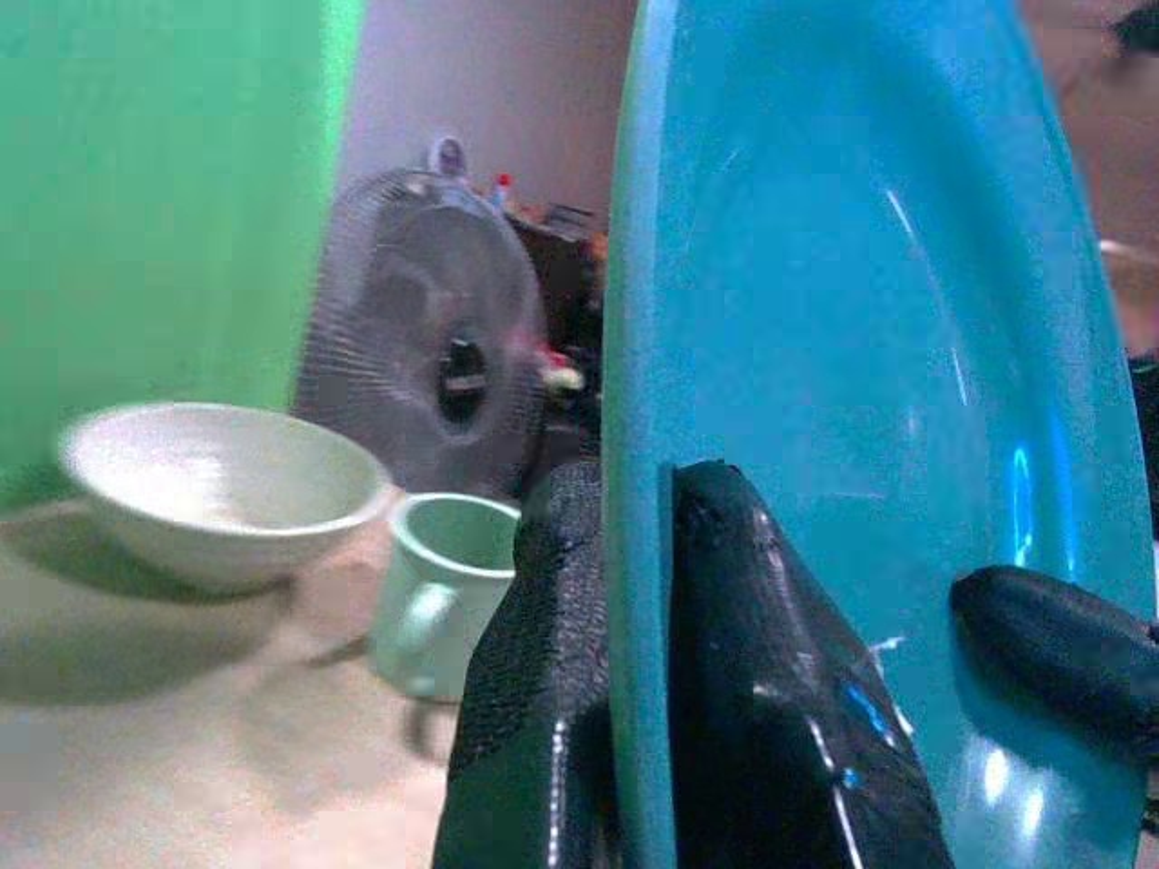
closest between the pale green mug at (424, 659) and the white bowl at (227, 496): pale green mug
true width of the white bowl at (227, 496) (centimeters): 14.5
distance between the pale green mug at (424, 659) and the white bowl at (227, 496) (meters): 0.183
